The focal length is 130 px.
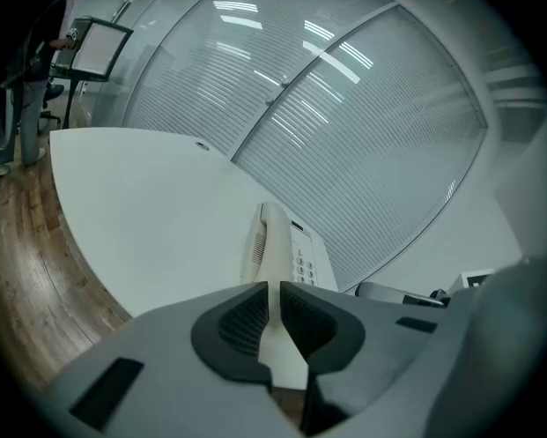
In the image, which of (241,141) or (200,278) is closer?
(200,278)

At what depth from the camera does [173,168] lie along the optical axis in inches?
10.61

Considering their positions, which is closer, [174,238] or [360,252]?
[174,238]

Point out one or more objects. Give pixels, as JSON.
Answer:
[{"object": "telephone", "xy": [279, 248]}]

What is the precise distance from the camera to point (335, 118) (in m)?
0.47

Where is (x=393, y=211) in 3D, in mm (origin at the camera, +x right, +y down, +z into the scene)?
(633, -40, 562)

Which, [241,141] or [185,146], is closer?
[185,146]

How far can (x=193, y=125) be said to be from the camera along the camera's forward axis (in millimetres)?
540

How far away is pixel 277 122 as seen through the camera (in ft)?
1.68

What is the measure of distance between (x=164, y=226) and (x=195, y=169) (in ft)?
0.78

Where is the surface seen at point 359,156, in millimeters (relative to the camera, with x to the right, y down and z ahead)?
(390, -283, 506)

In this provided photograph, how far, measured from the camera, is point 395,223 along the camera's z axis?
0.58 meters

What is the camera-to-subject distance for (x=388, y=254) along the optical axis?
0.65m

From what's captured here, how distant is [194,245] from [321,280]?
33.9cm

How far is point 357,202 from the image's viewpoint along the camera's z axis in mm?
584

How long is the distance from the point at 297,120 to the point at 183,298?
67.4 centimetres

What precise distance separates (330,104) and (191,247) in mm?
707

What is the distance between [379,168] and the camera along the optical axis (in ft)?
1.66
